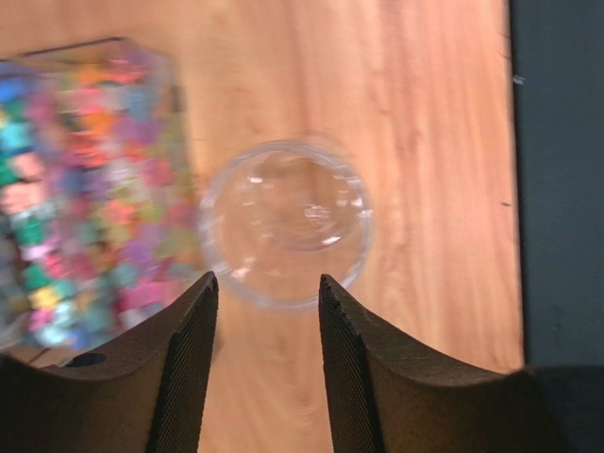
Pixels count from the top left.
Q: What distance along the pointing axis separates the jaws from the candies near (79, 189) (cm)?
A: 14.1
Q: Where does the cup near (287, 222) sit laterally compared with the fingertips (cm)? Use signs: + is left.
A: -1.2
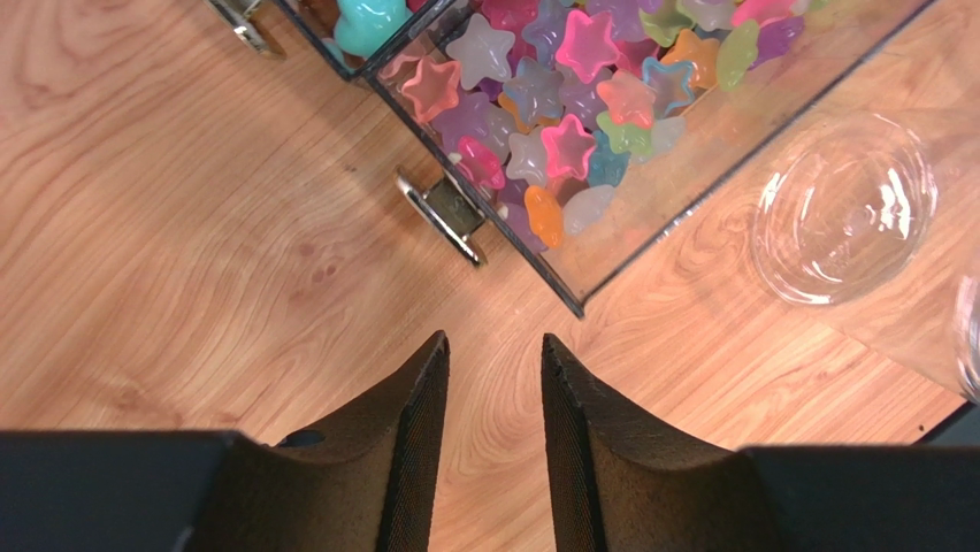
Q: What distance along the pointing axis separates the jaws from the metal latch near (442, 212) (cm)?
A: 4.0
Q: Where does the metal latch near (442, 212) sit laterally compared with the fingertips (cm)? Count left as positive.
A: 1.7
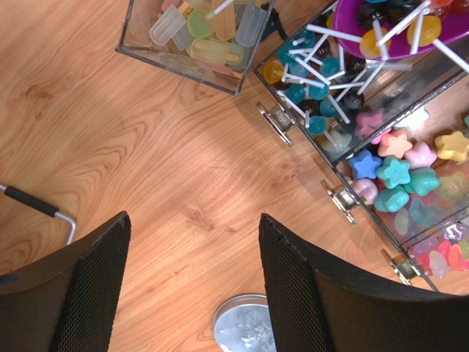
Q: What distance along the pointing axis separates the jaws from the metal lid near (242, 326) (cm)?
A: 1.1
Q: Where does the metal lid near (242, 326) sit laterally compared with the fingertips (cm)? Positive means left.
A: -4.9
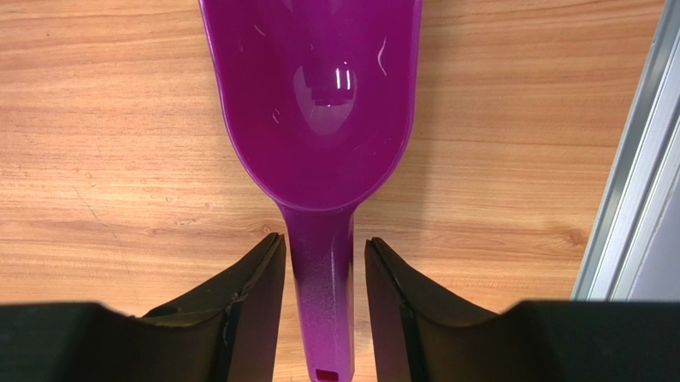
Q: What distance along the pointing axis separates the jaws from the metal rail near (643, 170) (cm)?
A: 3.3
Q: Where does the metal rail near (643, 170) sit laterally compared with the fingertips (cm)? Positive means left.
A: -14.2
